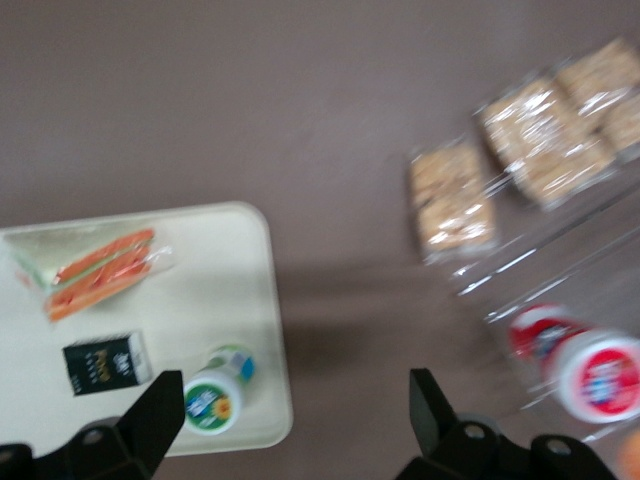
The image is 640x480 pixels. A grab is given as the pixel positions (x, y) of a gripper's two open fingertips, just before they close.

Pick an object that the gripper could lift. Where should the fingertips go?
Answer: [[403, 203], [492, 196]]

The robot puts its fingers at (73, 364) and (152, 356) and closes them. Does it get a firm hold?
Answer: Yes

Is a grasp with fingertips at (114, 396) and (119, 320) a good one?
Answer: Yes

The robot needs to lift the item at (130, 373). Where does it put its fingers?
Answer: [[104, 326], [120, 392]]

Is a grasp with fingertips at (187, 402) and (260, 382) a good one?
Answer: Yes

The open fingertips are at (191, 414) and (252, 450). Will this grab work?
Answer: No

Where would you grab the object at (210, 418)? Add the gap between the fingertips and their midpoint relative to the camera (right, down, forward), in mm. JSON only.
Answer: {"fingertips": [[192, 370], [254, 406]], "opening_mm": 68, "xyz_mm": [-96, 141, 367]}

